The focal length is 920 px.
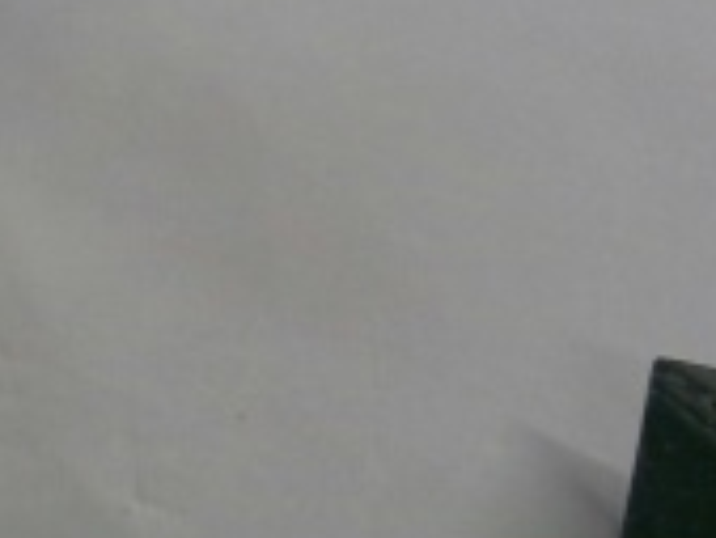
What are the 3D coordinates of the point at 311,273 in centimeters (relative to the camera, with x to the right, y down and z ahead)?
(-0.6, 0.1, 12.3)

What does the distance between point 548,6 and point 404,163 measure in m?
0.040

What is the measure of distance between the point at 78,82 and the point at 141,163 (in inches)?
0.70

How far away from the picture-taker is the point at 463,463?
0.113 meters

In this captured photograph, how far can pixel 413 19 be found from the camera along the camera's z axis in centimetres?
15.0

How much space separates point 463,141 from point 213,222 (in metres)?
0.038

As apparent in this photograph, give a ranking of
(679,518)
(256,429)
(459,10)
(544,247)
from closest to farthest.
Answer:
(679,518) → (256,429) → (544,247) → (459,10)

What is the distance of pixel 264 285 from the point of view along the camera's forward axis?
4.74 inches

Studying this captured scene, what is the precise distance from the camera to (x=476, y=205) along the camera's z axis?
13.3 cm

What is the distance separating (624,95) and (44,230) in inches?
3.40

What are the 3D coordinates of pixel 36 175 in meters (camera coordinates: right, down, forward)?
(-0.044, -0.013, 0.124)

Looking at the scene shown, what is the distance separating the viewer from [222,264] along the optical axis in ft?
0.397

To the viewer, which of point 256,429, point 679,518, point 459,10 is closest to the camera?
point 679,518

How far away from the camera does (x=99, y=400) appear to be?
10.8 cm

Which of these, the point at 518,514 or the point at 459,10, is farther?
the point at 459,10

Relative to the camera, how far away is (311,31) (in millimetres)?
145

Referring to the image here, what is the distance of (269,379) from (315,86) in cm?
4.8

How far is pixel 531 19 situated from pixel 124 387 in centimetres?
8.7

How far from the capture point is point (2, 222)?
119 mm

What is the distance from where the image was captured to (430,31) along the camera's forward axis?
0.149 meters

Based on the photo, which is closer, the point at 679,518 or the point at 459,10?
the point at 679,518

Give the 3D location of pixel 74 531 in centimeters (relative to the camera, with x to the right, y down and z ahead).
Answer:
(-3.2, 3.0, 9.9)
